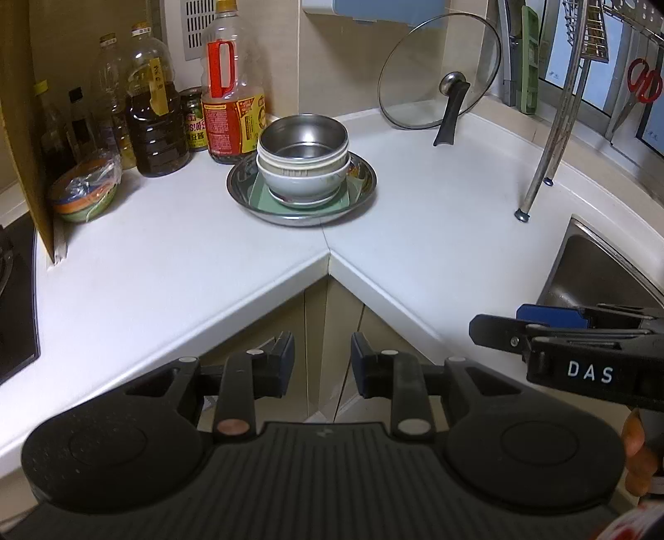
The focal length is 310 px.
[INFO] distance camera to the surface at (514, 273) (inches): 14.4
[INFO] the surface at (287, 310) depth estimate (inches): 17.1
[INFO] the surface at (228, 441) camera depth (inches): 2.2
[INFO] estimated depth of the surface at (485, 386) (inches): 3.0
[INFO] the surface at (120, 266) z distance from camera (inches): 13.7
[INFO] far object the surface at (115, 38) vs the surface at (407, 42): surface at (407, 42)
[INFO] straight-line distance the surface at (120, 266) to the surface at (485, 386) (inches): 16.6
